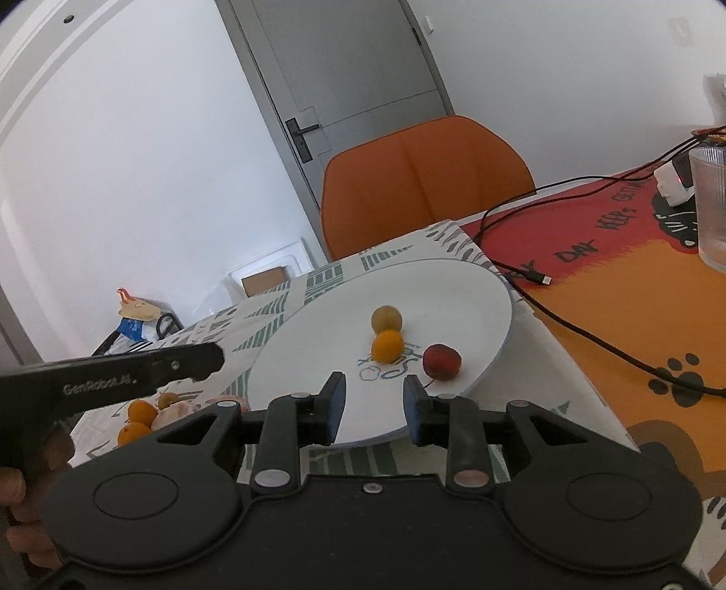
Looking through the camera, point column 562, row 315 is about 24 centimetres away.
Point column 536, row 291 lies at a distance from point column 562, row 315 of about 5 centimetres.
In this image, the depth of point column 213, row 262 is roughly 171 centimetres.
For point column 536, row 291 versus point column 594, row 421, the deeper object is point column 536, row 291.
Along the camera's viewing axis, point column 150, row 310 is 165 centimetres out.
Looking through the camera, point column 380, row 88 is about 142 centimetres away.
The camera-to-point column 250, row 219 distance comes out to 164 centimetres.
